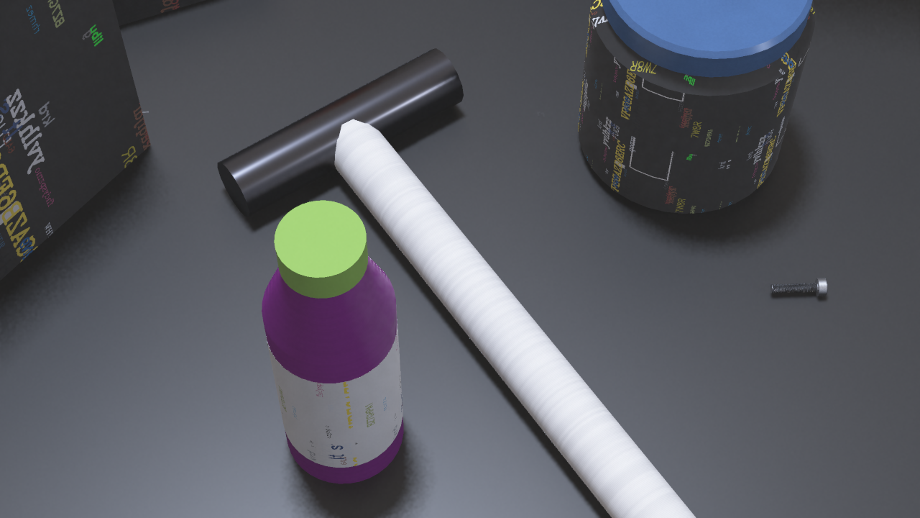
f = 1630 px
[request] Compute the depth of the hammer at pixel (451, 267) in camera coordinates.
A) 44.6 cm
B) 66.1 cm
C) 30.1 cm
D) 20.4 cm
[reply] B) 66.1 cm
[request] Between the bolt at pixel (806, 287) and the hammer at pixel (451, 267), how far is it?
A) 8.5 cm
B) 14.9 cm
[reply] B) 14.9 cm
[request] What distance is the bottle at pixel (333, 345) from the camera at?
A) 27.6 cm
B) 54.9 cm
[reply] B) 54.9 cm
[request] How far back from the lens is point (743, 79)?
A) 62.8 cm
B) 263.1 cm
C) 30.7 cm
D) 128.6 cm
[reply] A) 62.8 cm
[request] The bolt at pixel (806, 287) — depth?
A) 67.9 cm
B) 117.3 cm
[reply] A) 67.9 cm
